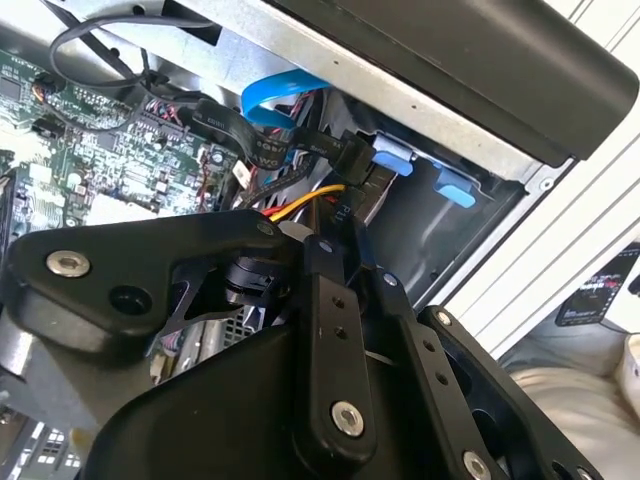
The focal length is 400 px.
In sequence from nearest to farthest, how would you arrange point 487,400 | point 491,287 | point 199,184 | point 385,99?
point 487,400, point 385,99, point 199,184, point 491,287

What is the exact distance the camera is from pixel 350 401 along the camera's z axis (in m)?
0.068

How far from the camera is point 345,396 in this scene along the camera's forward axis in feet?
0.224

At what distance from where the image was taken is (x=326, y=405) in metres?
0.065

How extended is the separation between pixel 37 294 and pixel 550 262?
0.456 metres

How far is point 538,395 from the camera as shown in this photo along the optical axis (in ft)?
2.338

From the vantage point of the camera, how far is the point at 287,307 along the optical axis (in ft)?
0.335

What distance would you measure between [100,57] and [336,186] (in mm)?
206

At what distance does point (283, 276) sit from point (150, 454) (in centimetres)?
6.3

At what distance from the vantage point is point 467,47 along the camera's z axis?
4.50 inches

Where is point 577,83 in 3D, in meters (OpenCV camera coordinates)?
(0.082, -0.049, 0.124)

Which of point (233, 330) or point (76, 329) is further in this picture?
point (233, 330)

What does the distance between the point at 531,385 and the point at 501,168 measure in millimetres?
750

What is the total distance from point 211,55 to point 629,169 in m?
0.371

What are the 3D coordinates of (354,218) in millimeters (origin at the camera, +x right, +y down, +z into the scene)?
(13, -8, 147)

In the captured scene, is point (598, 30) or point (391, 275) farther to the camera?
point (598, 30)

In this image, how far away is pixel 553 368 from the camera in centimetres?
77.3

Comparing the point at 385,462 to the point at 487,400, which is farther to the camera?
the point at 487,400

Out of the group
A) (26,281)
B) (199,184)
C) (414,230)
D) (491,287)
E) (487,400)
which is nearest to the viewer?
(26,281)

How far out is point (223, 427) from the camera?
6.1 centimetres

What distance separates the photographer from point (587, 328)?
0.732 meters

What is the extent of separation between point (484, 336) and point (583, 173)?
21.8 centimetres

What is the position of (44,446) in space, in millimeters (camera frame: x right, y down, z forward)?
(-240, 181, 342)
